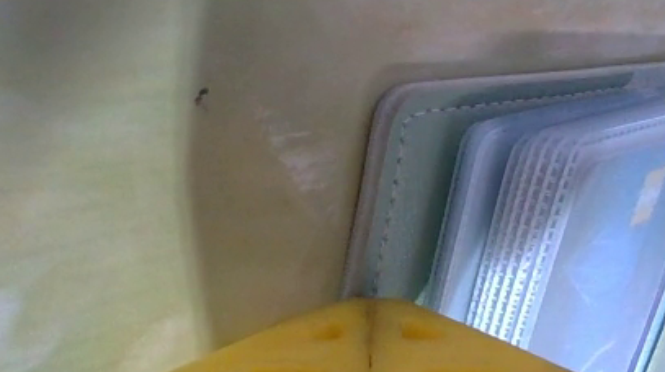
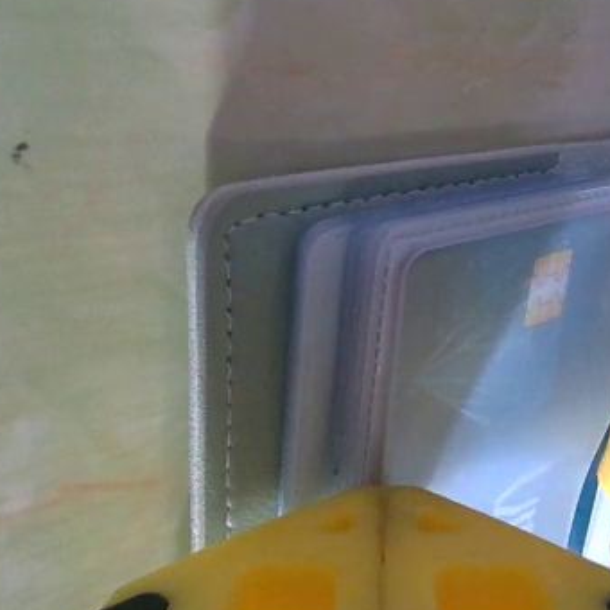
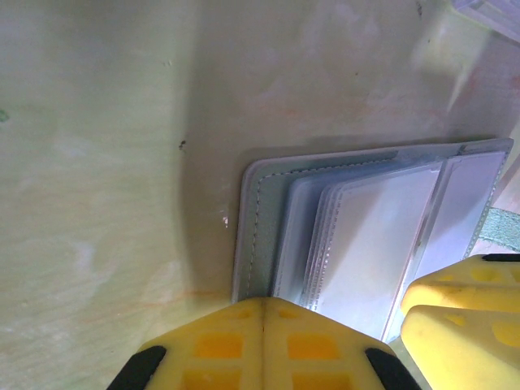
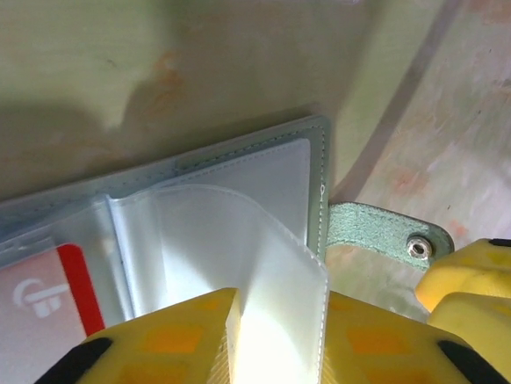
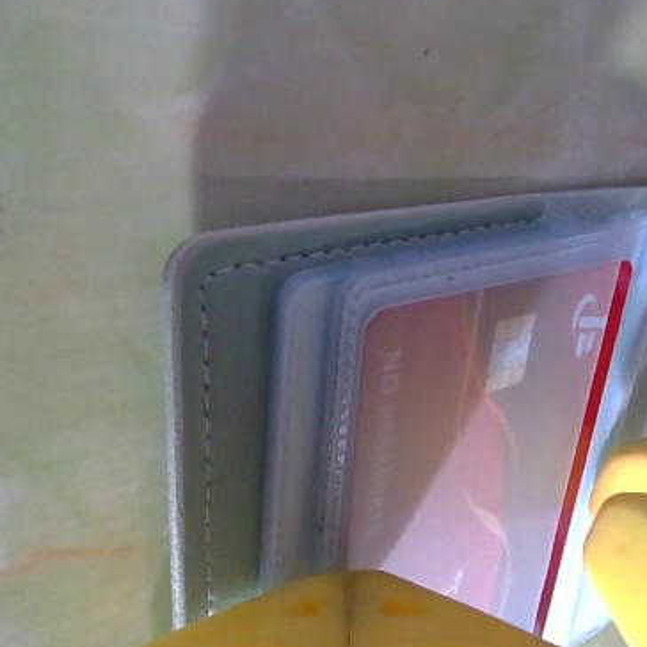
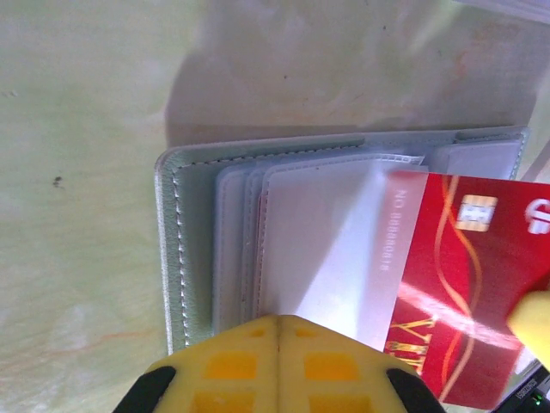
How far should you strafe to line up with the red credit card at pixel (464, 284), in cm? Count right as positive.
6
